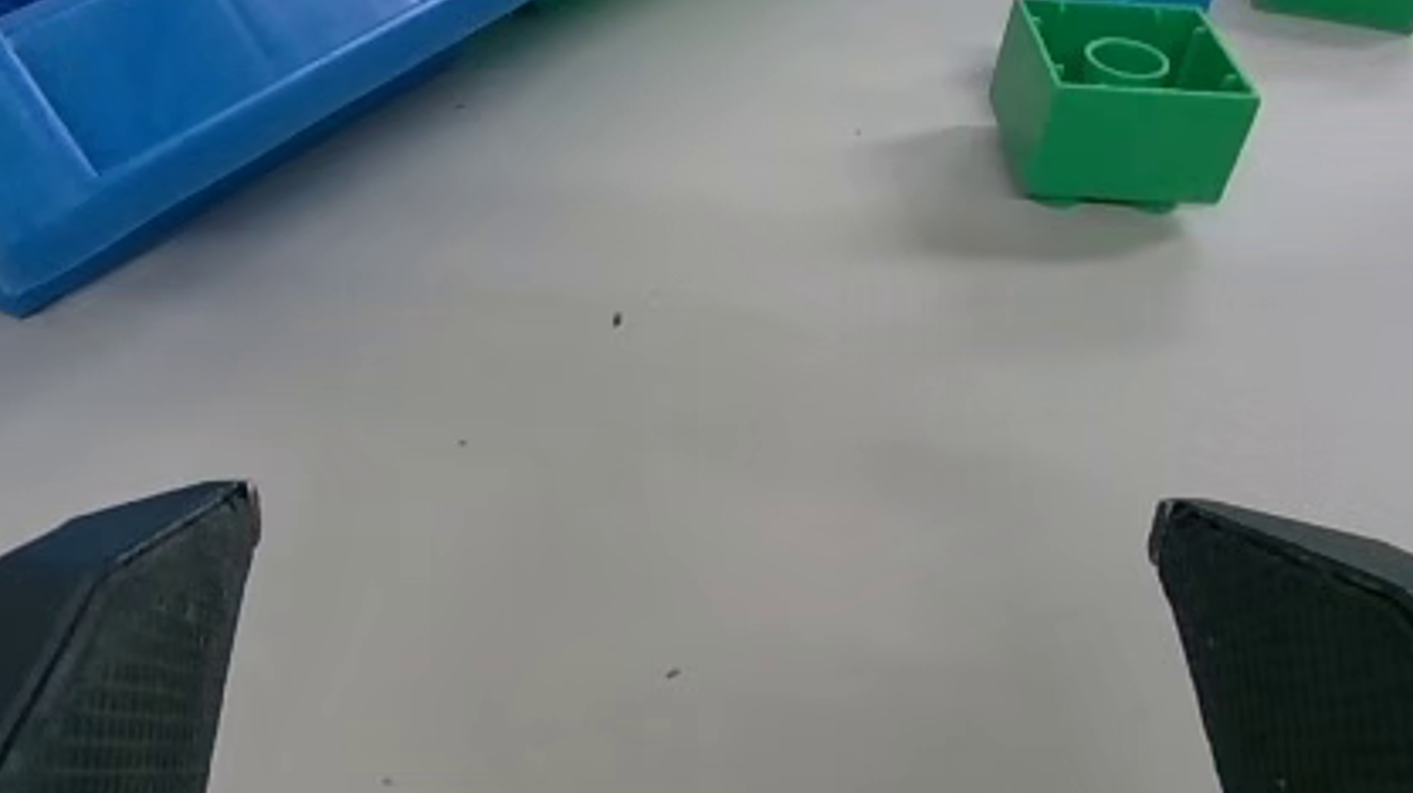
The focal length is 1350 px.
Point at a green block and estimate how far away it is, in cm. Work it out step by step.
Pixel: (1126, 106)
Edge pixels: (993, 97), (1253, 112)
Size in the image = √((1253 − 993)² + (112 − 97)²) = 260 px
True size ≈ 4.3 cm
Depth = focal length × true size ÷ size in the image = 1350 × 4.3 ÷ 260 = 22.3 cm
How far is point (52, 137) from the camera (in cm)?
16.4
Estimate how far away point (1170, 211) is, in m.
0.22
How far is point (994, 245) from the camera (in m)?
0.21
